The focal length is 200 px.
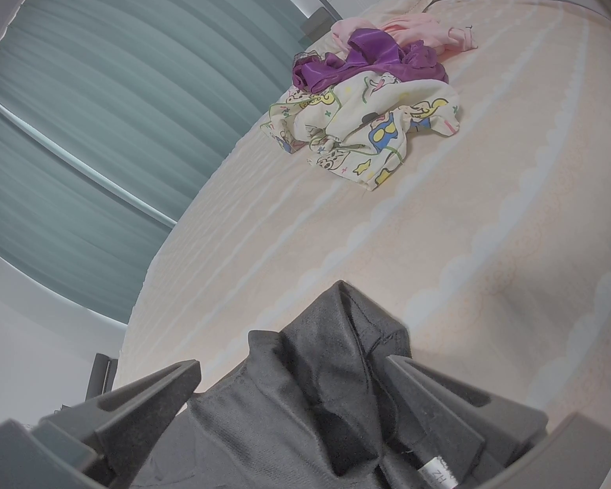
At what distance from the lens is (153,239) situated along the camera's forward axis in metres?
1.448

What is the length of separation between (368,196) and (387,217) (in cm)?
3.5

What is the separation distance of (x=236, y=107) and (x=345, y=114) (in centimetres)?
136.0

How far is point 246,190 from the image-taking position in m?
0.442

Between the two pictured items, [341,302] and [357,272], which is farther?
[357,272]

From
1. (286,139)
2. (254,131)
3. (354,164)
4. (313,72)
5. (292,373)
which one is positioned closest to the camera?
(292,373)

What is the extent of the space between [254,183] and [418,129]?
33.4 cm

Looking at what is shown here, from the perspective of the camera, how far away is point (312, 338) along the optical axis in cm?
12.3

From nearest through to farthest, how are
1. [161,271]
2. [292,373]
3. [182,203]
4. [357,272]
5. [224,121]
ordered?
[292,373]
[357,272]
[161,271]
[224,121]
[182,203]

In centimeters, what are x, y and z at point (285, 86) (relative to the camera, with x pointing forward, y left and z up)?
(123.9, 12.2, 111.9)

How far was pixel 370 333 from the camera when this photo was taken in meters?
0.111

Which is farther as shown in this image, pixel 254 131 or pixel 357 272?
pixel 254 131

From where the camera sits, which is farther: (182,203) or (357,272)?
(182,203)

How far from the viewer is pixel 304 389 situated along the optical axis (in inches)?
4.25

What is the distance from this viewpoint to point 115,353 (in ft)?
4.853

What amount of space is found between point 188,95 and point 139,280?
1668mm

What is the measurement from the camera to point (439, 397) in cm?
5.1

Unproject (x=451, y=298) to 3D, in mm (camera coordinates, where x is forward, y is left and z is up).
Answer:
(101, -85, -29)

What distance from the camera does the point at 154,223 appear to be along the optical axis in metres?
1.387

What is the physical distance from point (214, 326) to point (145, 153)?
151.5 cm

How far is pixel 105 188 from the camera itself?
3.560ft

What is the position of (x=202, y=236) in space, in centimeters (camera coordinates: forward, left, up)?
(50.4, 27.3, 2.6)

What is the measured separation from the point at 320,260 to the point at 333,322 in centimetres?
7.1
